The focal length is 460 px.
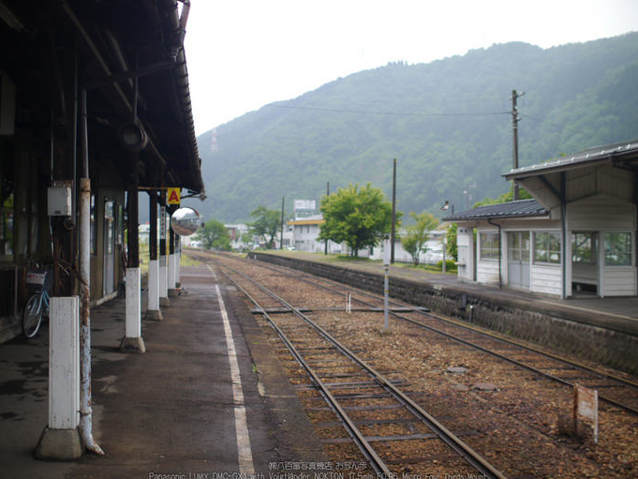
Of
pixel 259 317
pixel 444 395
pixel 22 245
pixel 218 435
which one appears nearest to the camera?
pixel 218 435

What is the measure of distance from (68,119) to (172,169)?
938cm

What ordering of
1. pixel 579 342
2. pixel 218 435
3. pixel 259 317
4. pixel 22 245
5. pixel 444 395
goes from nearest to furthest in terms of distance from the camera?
pixel 218 435 < pixel 444 395 < pixel 22 245 < pixel 579 342 < pixel 259 317

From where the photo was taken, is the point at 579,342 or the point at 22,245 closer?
the point at 22,245

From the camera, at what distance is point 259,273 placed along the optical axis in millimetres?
28297

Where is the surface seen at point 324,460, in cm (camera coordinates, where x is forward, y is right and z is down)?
(414, 5, 198)

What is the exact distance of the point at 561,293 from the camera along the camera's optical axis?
1295cm

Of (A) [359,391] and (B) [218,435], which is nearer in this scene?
(B) [218,435]

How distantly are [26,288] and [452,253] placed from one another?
2422 cm

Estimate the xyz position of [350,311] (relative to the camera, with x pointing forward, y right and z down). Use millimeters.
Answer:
(13397, 920, 2088)

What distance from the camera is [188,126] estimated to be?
7.39m

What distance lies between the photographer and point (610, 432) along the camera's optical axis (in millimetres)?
5126

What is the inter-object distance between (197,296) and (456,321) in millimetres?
8068

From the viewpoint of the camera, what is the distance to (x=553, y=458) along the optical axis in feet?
14.6

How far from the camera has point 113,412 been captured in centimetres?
461

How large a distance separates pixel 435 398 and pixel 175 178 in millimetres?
11610

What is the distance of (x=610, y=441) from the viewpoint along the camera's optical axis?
192 inches

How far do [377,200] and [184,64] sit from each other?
3205cm

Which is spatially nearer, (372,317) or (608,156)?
(608,156)

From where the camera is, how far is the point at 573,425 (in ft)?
15.9

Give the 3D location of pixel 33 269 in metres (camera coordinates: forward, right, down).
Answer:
(6.98, -4.31, 0.45)

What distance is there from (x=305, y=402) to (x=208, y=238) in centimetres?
7323

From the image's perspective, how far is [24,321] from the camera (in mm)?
6855
